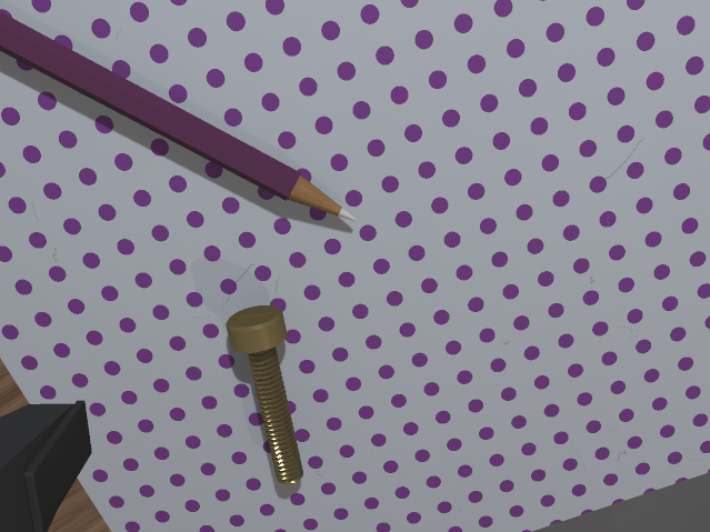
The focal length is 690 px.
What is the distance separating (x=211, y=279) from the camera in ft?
0.616

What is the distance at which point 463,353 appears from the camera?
197 millimetres

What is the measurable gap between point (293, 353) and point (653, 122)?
0.373 feet

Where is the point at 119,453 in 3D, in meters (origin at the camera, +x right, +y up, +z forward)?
(-0.069, -0.055, 0.206)

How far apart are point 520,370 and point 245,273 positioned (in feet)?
0.272

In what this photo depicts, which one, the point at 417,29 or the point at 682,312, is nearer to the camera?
the point at 417,29

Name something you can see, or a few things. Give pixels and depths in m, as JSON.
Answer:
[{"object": "pencil", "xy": [129, 100], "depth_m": 0.164}, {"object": "bolt", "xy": [260, 344], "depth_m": 0.178}]

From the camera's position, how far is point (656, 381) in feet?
0.658

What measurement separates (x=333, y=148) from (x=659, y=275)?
9.6 cm

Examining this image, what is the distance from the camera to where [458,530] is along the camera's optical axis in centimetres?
21.7

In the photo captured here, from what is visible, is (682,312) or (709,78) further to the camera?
(682,312)

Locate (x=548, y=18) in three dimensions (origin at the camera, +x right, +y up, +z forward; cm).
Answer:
(4.7, 6.0, 16.7)

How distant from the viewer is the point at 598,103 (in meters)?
0.174

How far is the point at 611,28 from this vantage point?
0.551 ft

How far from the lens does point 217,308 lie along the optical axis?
7.51 inches

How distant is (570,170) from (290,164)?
73 mm

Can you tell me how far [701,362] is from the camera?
0.199 m
